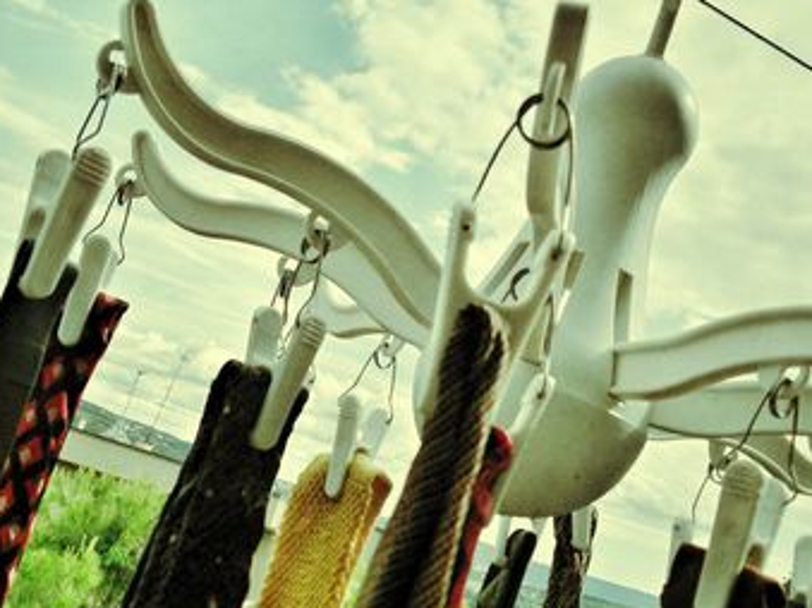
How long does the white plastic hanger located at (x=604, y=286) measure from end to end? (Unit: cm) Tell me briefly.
18.0 centimetres or so.

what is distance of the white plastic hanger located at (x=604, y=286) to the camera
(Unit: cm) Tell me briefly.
Approximately 45.8 centimetres.

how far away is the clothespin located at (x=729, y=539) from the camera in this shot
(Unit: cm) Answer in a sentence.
That's 41.1 centimetres.

